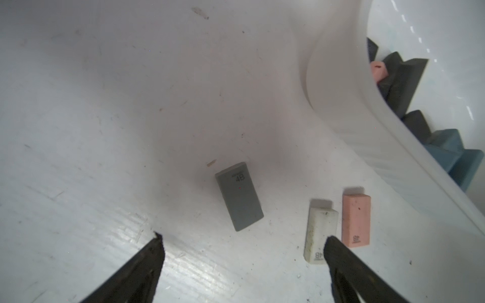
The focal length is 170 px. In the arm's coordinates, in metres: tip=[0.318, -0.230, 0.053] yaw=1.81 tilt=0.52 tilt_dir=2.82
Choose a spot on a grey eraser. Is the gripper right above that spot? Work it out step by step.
Grey eraser: at (239, 196)
Spot straight below the gripper: (228, 217)
Error right in the image ≈ 0.009 m
Error up in the image ≈ 0.015 m
Image right, in the arm's axes = (cos(yaw), sin(yaw)) = (cos(1.81), sin(1.81)) = (-0.237, 0.972)
Image up, in the arm's axes = (-sin(yaw), cos(yaw)) = (-0.972, -0.237)
Move = error right × image right + error up × image up = 0.009 × (-0.237, 0.972) + 0.015 × (-0.972, -0.237) = (-0.017, 0.005) m
Goal = tip + move = (0.318, -0.230) + (-0.017, 0.005) = (0.301, -0.225) m
Length of the move = √((-0.017)² + 0.005²) = 0.018 m
Lined up (within 0.02 m)? 0.018 < 0.02, so yes
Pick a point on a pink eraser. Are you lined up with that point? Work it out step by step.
Pink eraser: at (356, 216)
Spot straight below the gripper: (228, 217)
Error right in the image ≈ 0.121 m
Error up in the image ≈ -0.012 m
Image right, in the arm's axes = (cos(yaw), sin(yaw)) = (cos(1.81), sin(1.81)) = (-0.237, 0.972)
Image up, in the arm's axes = (-sin(yaw), cos(yaw)) = (-0.972, -0.237)
Move = error right × image right + error up × image up = 0.121 × (-0.237, 0.972) + (-0.012) × (-0.972, -0.237) = (-0.017, 0.120) m
Goal = tip + move = (0.318, -0.230) + (-0.017, 0.120) = (0.301, -0.110) m
Length of the move = √((-0.017)² + 0.120²) = 0.121 m
Lined up (within 0.02 m)? 0.121 ≥ 0.02, so no
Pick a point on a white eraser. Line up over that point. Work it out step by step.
White eraser: at (318, 230)
Spot straight below the gripper: (228, 217)
Error right in the image ≈ 0.079 m
Error up in the image ≈ -0.019 m
Image right, in the arm's axes = (cos(yaw), sin(yaw)) = (cos(1.81), sin(1.81)) = (-0.237, 0.972)
Image up, in the arm's axes = (-sin(yaw), cos(yaw)) = (-0.972, -0.237)
Move = error right × image right + error up × image up = 0.079 × (-0.237, 0.972) + (-0.019) × (-0.972, -0.237) = (0.000, 0.081) m
Goal = tip + move = (0.318, -0.230) + (0.000, 0.081) = (0.318, -0.149) m
Length of the move = √(0.000² + 0.081²) = 0.081 m
Lined up to begin with (within 0.02 m)? 0.081 ≥ 0.02, so no
